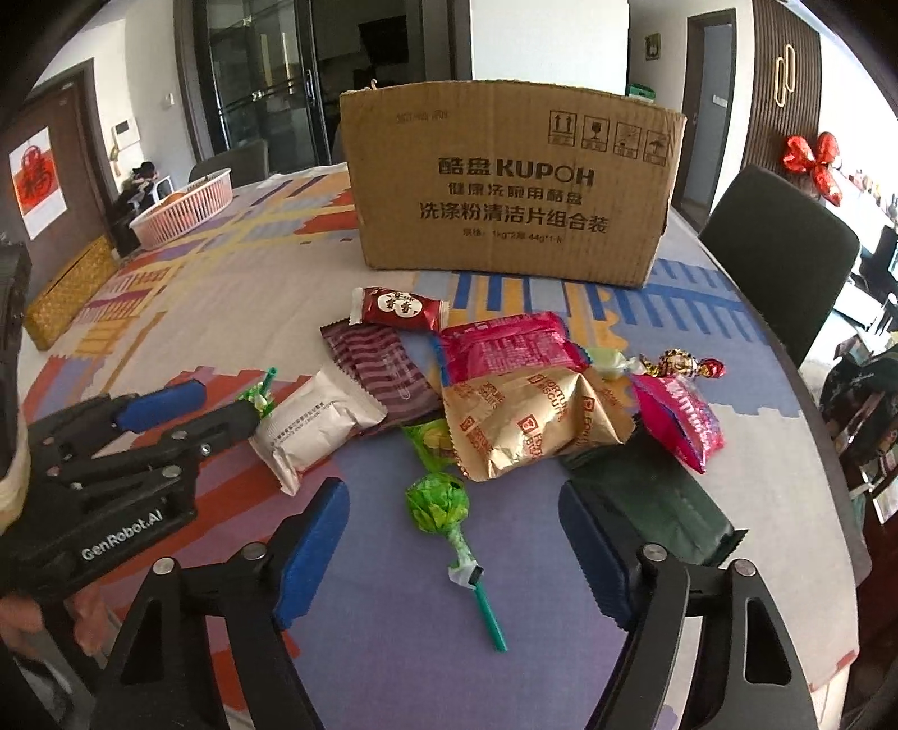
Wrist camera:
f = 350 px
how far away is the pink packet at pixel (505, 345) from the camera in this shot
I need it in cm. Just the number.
18.8
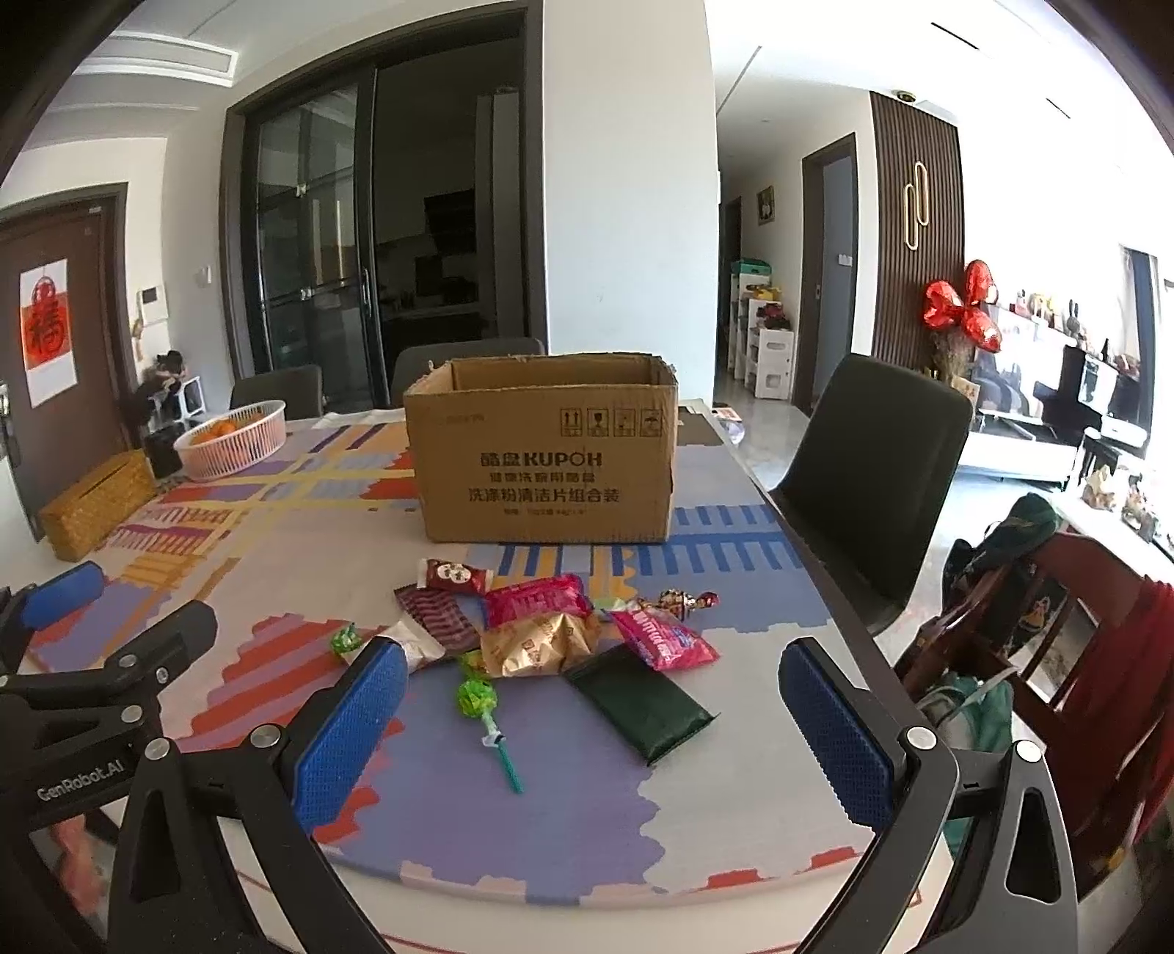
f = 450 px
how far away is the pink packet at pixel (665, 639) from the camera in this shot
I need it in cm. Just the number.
27.1
